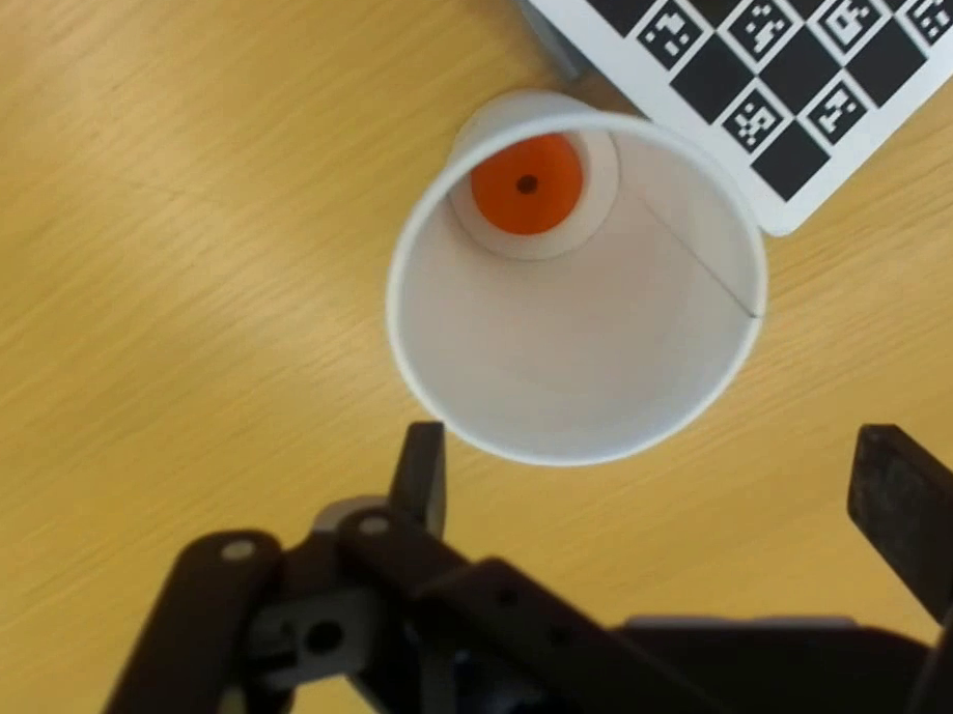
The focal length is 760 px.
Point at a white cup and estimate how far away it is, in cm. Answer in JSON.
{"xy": [579, 372], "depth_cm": 22.0}
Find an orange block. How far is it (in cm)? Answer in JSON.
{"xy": [507, 198], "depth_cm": 26.6}
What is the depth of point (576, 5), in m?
0.224
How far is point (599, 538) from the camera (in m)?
0.363
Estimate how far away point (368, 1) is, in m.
0.239
